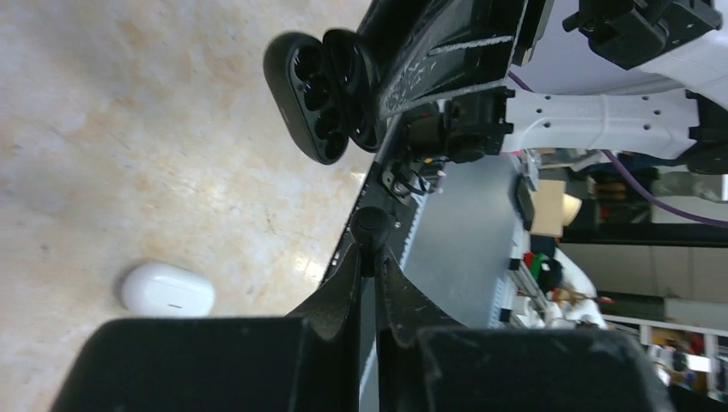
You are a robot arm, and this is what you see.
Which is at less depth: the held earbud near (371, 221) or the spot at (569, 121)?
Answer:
The held earbud near (371, 221)
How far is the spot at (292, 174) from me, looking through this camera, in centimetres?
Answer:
Approximately 39.1 cm
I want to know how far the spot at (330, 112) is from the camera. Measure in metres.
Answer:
Approximately 0.174 m
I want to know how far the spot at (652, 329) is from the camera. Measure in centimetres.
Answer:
Approximately 360.7 cm
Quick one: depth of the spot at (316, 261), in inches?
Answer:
Approximately 16.3 in
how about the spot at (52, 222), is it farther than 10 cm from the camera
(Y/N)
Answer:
Y
